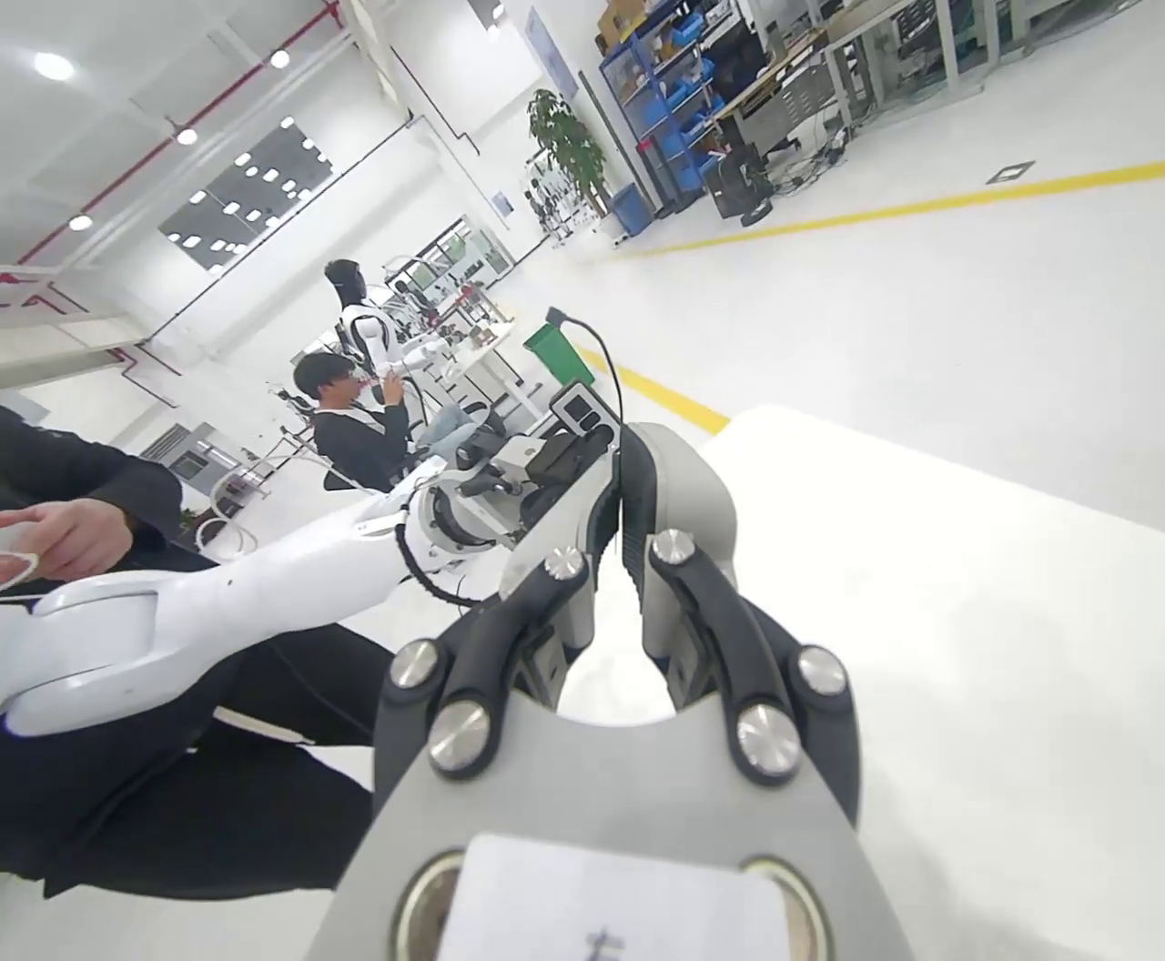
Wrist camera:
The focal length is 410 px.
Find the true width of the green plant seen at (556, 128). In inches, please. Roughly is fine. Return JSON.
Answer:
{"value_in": 20}
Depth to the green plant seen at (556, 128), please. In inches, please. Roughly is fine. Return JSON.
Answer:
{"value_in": 180}
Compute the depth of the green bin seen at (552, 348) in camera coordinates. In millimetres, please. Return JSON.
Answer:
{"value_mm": 2635}
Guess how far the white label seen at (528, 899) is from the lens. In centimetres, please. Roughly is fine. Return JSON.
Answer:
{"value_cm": 4}
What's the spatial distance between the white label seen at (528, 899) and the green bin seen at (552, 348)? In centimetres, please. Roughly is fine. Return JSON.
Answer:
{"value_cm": 272}
